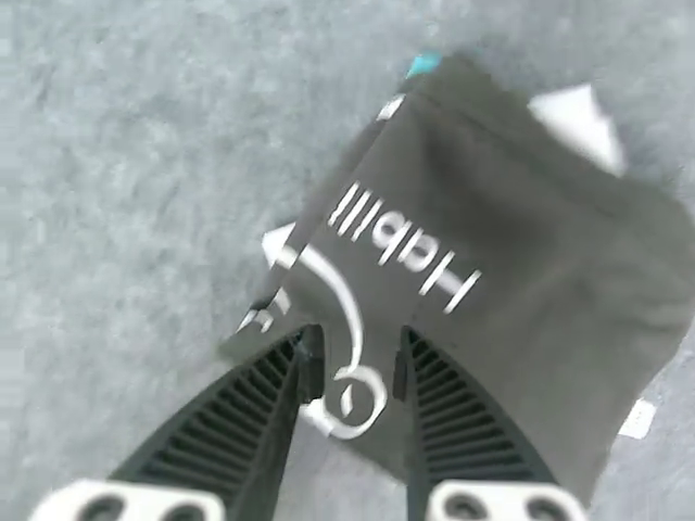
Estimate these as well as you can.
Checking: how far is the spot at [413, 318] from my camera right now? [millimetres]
205
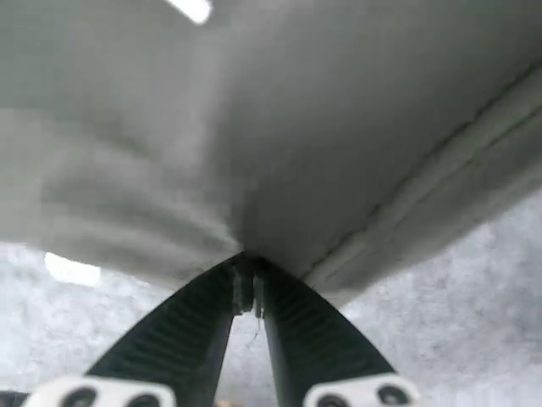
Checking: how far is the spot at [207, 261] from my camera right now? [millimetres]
143
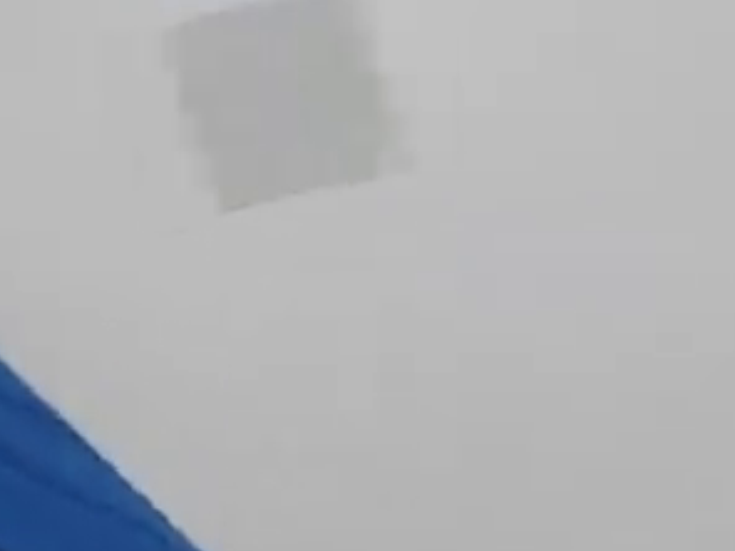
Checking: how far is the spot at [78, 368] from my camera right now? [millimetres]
309
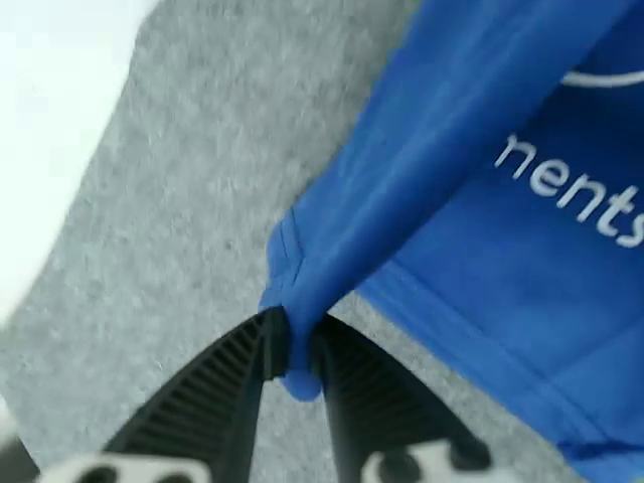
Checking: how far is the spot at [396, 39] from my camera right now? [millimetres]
200
